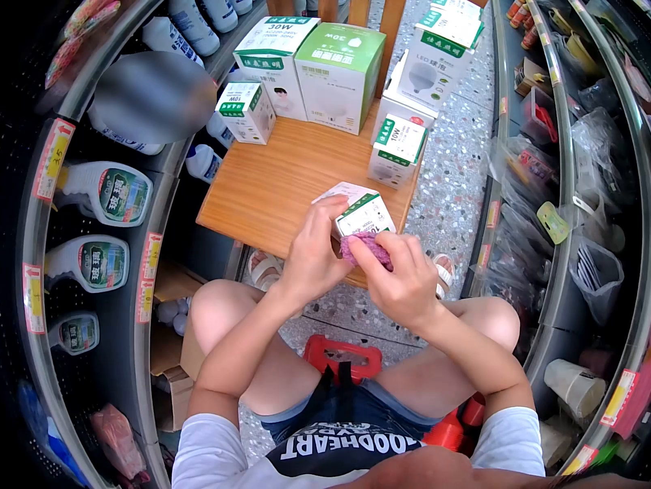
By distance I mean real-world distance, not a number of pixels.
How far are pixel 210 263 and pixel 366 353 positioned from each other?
0.569 m

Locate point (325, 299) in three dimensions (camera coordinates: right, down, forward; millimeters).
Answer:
(0, 183, 824)

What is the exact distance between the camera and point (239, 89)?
12.78 inches

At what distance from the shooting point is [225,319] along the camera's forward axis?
12.84 inches

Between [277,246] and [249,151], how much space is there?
189 mm

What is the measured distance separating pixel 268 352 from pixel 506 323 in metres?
0.431

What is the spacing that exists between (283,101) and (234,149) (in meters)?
0.135

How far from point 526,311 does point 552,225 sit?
363mm

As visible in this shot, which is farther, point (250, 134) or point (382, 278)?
point (250, 134)

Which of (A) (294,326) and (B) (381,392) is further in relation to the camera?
(A) (294,326)

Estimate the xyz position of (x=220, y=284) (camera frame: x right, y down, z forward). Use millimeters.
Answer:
(-182, 67, 398)

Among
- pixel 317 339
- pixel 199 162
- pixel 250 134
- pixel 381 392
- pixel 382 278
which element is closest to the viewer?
pixel 382 278

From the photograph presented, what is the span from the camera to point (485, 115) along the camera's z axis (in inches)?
32.58

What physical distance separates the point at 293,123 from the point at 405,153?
0.798 feet

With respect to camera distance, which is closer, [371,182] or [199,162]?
[371,182]

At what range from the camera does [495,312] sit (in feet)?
1.102

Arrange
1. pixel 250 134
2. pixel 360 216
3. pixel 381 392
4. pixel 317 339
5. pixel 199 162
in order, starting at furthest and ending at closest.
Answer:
pixel 317 339
pixel 199 162
pixel 381 392
pixel 250 134
pixel 360 216

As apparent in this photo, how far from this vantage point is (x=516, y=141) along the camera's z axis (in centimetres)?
61.6

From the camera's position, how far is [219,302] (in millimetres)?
347

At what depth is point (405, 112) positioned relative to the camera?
0.938 feet

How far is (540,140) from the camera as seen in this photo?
64.7 cm

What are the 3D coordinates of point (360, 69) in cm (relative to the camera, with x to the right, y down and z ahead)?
(3.6, -21.6, 25.2)

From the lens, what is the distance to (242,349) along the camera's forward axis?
0.298m
